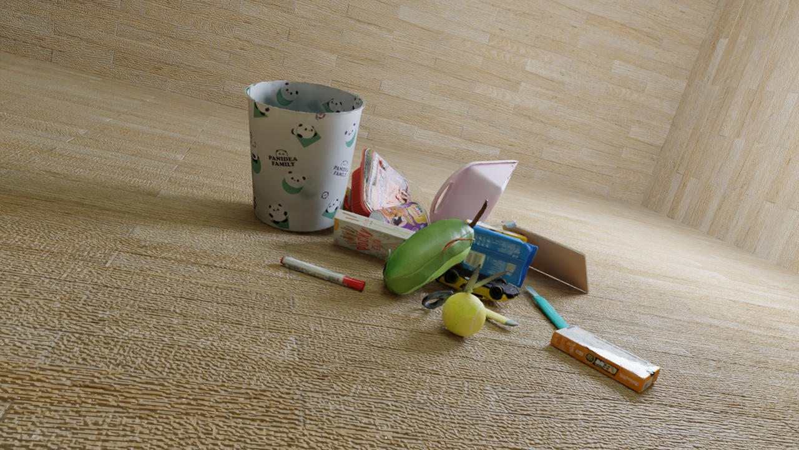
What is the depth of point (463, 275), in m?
1.038
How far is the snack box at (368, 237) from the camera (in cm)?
110.3
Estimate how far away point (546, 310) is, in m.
1.071
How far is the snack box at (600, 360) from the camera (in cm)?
90.6
